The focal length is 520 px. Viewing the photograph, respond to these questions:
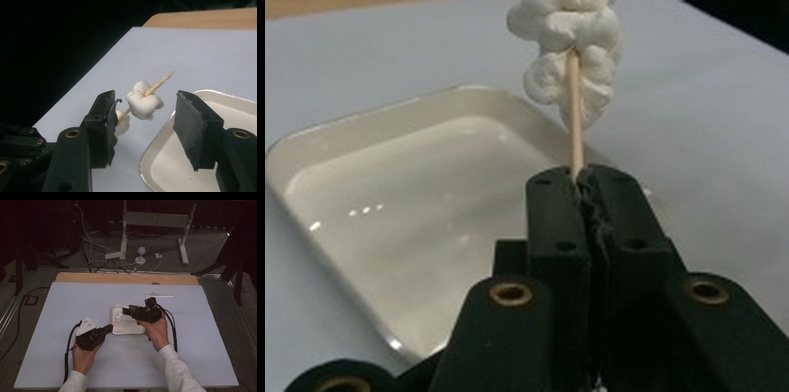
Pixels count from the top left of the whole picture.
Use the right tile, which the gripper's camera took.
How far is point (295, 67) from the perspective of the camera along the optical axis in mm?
322

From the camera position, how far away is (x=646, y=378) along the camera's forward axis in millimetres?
82

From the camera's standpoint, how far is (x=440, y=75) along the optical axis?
1.145ft

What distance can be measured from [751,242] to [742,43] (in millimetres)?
291

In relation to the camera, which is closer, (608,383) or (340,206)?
(608,383)

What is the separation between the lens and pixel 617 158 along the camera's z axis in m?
0.316

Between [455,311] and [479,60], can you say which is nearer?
[455,311]

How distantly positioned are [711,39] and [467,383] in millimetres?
504

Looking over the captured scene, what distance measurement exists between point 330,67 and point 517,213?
0.166 metres

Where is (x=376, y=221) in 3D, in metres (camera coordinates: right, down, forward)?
(-0.069, 0.012, 0.238)

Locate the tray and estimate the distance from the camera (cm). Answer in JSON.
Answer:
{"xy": [380, 218], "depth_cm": 23.9}

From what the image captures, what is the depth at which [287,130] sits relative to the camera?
277mm

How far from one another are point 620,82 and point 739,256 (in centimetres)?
17.4

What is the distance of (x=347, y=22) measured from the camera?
1.243ft

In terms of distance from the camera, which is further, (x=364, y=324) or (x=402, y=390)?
(x=364, y=324)

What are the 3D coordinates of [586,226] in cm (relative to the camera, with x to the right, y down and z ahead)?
(1.1, 0.5, 9.2)

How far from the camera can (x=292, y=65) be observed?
0.324 meters

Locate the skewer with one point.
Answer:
(572, 128)

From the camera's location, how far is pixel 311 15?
37.6cm
